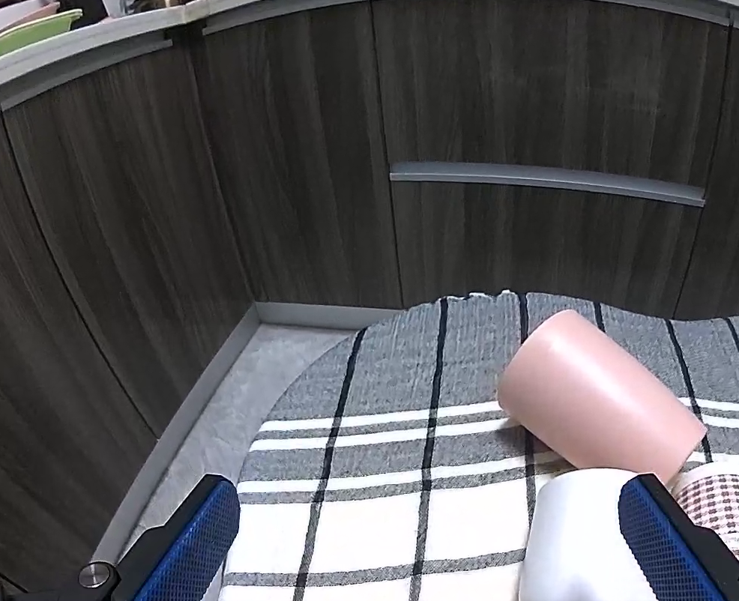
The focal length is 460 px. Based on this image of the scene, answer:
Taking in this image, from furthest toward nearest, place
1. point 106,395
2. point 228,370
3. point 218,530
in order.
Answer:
point 228,370 > point 106,395 > point 218,530

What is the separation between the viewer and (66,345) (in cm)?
59.5

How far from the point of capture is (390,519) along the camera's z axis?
23.0 centimetres

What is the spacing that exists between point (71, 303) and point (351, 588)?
62.6 cm

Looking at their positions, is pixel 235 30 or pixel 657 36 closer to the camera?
pixel 657 36

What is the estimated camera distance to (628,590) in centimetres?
12.7

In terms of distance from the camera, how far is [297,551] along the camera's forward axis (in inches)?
8.64

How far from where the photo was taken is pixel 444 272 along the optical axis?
93.6cm

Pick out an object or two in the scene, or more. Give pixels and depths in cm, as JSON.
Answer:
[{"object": "plaid cloth", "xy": [360, 514], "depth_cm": 23.5}, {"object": "pink cup", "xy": [599, 402], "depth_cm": 20.2}, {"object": "white cup", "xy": [577, 559], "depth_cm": 14.2}, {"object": "houndstooth cup", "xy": [727, 506], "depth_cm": 14.3}]

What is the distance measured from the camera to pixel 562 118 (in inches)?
26.80

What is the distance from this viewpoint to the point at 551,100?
67.0 centimetres

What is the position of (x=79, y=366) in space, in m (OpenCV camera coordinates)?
(-0.467, 0.091, 0.622)

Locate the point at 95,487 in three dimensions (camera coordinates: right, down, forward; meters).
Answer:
(-0.477, 0.296, 0.630)

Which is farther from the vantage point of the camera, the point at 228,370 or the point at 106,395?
the point at 228,370

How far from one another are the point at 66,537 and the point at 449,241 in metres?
0.883

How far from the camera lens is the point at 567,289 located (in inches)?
34.03

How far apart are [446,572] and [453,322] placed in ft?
0.663

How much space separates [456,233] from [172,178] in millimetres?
567
